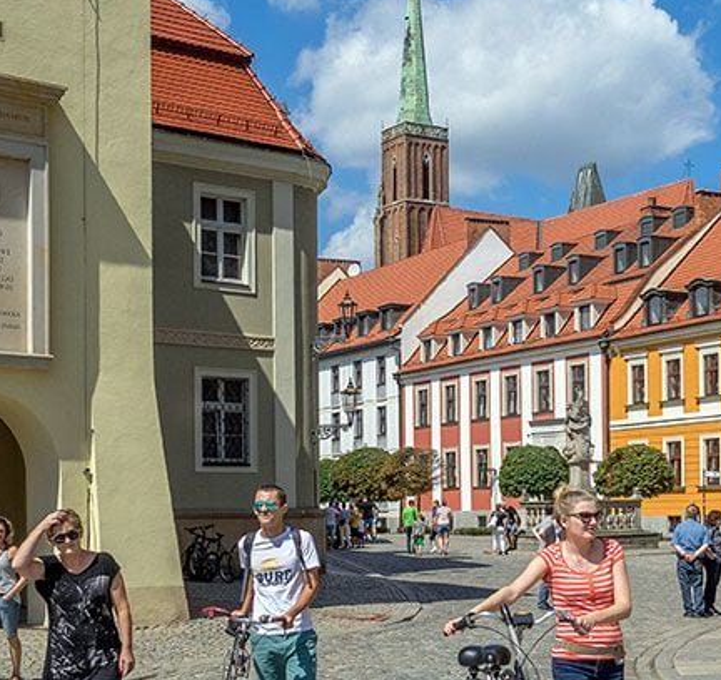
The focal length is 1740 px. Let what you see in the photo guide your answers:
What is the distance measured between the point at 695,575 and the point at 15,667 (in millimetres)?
10923

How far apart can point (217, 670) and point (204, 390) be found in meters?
11.6

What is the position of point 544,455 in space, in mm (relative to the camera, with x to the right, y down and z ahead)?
(6643, 4148, 62456)

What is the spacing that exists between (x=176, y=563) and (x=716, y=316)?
44191 mm

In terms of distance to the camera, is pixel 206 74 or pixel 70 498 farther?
pixel 206 74

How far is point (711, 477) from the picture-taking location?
61.2 meters

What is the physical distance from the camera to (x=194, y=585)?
2720 centimetres

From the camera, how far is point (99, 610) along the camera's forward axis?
9.44 meters

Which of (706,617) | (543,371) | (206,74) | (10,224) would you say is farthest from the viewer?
(543,371)

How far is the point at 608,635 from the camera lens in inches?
315

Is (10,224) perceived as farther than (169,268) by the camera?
No

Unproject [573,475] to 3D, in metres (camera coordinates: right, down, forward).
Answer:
(6.34, 4.03, 51.63)

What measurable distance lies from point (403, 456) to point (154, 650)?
2280 inches

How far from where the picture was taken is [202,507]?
27219 millimetres

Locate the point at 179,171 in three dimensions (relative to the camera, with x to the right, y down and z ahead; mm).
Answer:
(-2744, -2563, 26514)

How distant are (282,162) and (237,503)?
17.8 ft

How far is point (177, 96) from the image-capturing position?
27.1 m

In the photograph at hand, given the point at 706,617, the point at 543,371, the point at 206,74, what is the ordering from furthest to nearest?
1. the point at 543,371
2. the point at 206,74
3. the point at 706,617

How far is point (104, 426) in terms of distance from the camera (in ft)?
65.4

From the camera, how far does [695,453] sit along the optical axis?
62.5 meters

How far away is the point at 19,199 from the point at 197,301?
24.7 feet

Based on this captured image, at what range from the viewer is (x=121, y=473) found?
1996cm

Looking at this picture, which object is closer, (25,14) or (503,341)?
(25,14)
